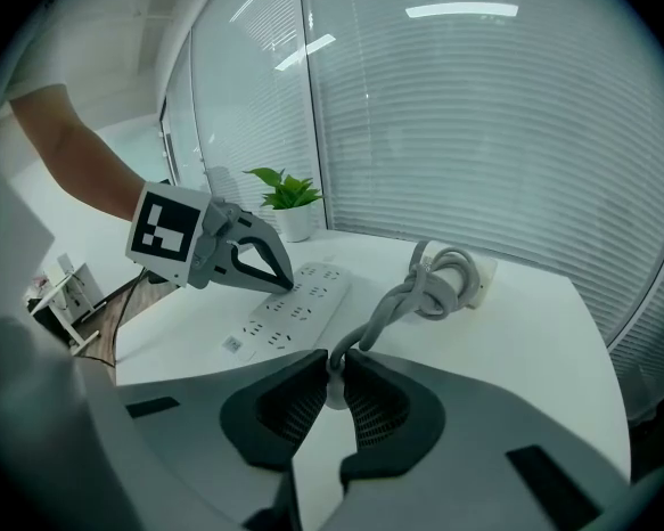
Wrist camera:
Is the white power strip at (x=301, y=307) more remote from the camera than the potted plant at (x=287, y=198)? no
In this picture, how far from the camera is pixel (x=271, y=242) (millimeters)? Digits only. 211
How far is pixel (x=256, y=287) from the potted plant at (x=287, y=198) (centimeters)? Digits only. 29.3
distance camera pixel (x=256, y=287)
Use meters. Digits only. 0.211
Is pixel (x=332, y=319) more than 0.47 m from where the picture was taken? no
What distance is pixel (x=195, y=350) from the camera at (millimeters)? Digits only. 200
